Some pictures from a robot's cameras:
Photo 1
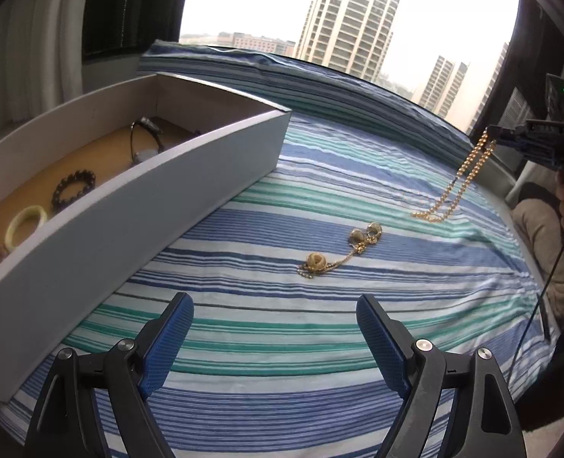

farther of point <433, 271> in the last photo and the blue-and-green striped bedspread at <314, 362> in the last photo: Point <433, 271> in the last photo.
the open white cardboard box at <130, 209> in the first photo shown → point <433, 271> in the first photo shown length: 0.38 m.
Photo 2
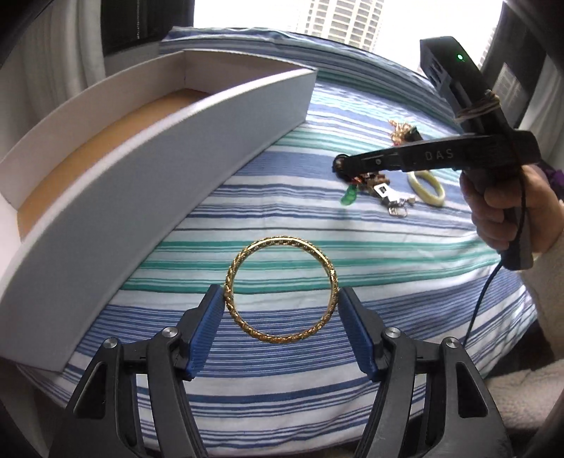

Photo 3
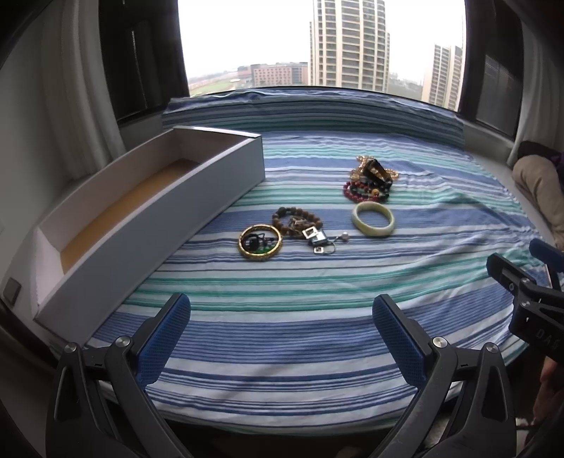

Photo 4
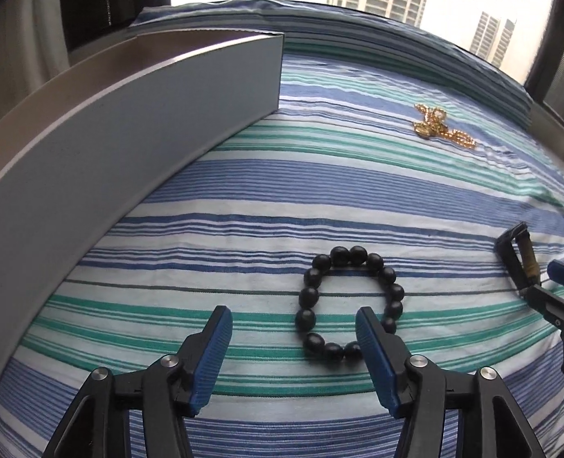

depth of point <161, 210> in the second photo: 0.16 m.
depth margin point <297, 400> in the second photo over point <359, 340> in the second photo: 0.05 m.
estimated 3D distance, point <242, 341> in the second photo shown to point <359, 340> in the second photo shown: 0.10 m.
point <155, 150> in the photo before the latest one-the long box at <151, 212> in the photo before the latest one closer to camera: The long box at <151, 212> in the photo before the latest one.
